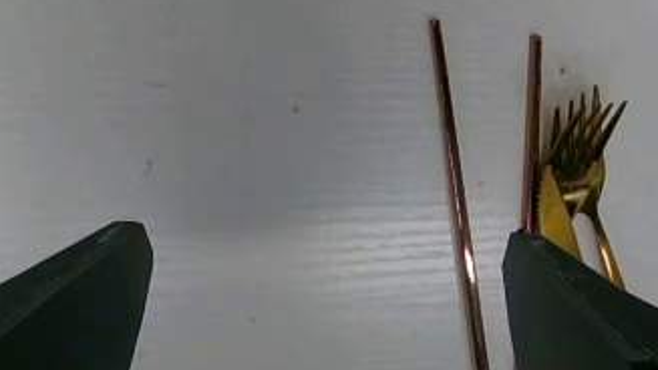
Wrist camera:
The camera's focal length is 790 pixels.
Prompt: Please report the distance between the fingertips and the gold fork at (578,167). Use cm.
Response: 17.6 cm.

